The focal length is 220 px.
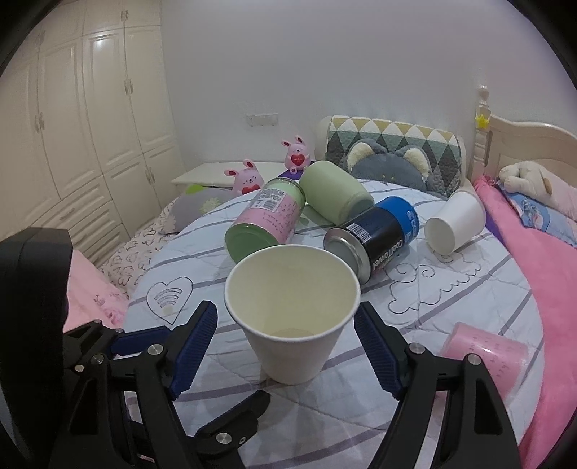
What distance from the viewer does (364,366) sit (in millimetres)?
152

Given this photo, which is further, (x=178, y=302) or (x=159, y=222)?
(x=159, y=222)

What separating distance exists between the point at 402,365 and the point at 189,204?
126.4cm

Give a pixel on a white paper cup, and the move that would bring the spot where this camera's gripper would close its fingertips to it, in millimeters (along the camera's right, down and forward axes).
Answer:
(294, 314), offset (6, 14, 33)

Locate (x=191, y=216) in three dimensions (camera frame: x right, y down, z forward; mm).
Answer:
(-501, -166, 1115)

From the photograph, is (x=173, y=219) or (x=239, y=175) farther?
(x=173, y=219)

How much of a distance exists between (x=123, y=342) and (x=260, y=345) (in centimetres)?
10.8

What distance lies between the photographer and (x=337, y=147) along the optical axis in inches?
38.43

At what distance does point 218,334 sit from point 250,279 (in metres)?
0.09

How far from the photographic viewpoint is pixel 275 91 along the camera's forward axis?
111.5 cm

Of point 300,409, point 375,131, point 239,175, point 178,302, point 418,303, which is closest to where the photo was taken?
point 300,409

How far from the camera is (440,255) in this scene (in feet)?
0.79

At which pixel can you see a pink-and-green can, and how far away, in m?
[267,224], 0.224 m

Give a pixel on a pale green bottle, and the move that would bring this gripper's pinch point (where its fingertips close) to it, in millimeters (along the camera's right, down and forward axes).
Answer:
[334,191], offset (66, -112, 162)

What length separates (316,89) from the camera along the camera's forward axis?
100.6cm

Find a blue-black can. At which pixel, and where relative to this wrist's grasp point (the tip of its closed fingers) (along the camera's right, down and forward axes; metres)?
(375, 236), offset (0.086, -0.047, 0.071)

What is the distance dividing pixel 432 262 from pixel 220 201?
1.03m

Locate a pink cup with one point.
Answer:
(487, 355)

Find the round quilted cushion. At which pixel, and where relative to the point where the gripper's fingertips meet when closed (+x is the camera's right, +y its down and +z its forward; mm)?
(450, 299), offset (177, 19, 56)

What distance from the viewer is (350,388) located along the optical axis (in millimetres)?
139

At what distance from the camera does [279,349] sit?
10.0 cm

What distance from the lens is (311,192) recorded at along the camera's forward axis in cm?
32.1

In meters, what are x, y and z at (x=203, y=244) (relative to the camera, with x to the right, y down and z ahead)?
(-0.118, -0.005, 0.308)
